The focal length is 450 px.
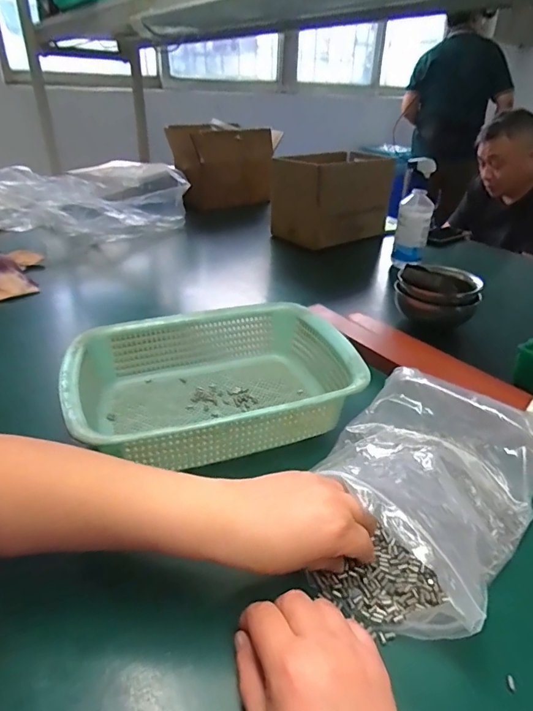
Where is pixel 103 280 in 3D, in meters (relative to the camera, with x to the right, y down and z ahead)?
(-0.427, -0.197, 1.180)

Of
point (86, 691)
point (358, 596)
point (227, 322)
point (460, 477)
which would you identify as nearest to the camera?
point (86, 691)

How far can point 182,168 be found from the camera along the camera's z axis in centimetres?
143.4

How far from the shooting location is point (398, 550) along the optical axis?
0.367 metres

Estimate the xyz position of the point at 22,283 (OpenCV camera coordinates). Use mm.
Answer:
(-453, -134, 834)

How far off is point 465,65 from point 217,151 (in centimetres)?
143.7

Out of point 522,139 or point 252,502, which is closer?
point 252,502

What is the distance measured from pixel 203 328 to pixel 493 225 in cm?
142.8

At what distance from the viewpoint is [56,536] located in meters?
0.293

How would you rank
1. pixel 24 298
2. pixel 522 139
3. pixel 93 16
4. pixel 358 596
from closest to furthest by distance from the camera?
pixel 358 596
pixel 24 298
pixel 93 16
pixel 522 139

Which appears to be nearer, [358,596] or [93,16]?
[358,596]

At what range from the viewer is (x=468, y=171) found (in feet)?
7.622

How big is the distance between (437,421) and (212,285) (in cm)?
94.2

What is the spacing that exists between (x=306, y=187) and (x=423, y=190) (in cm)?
25.6

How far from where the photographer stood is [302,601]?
277 millimetres

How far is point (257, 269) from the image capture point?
1.313m

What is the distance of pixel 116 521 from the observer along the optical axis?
11.07 inches

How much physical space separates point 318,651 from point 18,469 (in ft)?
0.713

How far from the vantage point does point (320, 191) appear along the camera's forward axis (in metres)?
1.001

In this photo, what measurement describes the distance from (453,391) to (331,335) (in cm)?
14.5

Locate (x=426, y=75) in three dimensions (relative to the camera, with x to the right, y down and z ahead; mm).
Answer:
(753, -1314, 2110)

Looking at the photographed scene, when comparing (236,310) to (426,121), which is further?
(426,121)

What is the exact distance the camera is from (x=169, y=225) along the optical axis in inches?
48.50
